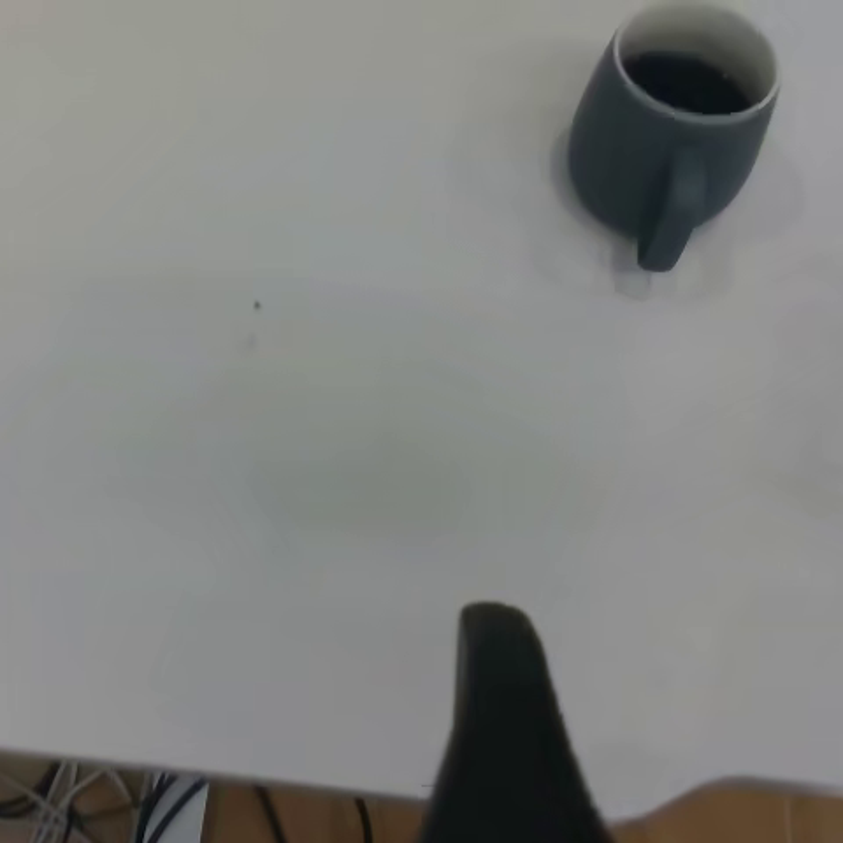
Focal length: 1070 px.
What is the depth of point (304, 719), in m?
0.452
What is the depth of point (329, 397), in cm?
52.4
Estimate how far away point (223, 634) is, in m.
0.468
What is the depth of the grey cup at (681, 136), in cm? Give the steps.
Physical size ≈ 8.9 cm
Edge pixels: (587, 89), (750, 171)
Size in pixels = √((750 − 587)² + (171 − 89)²) = 182 px
Depth = focal length × physical size ÷ size in pixels = 1070 × 8.9 ÷ 182 = 52.3 cm
